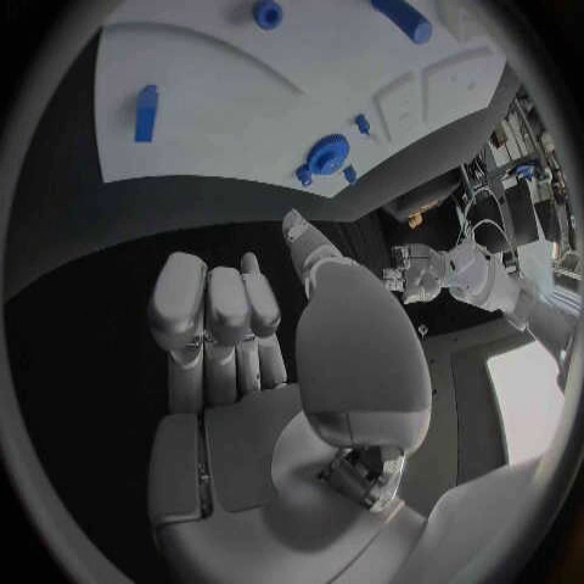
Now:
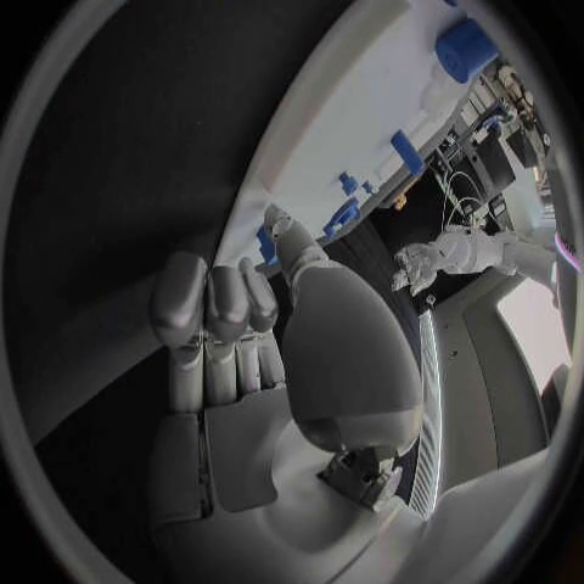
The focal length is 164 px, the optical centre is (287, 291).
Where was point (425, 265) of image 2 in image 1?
[428, 274]
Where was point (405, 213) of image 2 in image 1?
[418, 234]
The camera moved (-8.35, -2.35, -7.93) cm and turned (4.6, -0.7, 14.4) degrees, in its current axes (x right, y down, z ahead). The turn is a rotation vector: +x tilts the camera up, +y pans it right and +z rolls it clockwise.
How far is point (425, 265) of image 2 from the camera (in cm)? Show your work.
In image 1: (428, 274)
Lens distortion: too large to triangulate
Estimated depth ≈ 32.7 cm
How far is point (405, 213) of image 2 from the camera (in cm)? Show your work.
In image 1: (418, 234)
Lens distortion: too large to triangulate
Estimated depth ≈ 212.9 cm
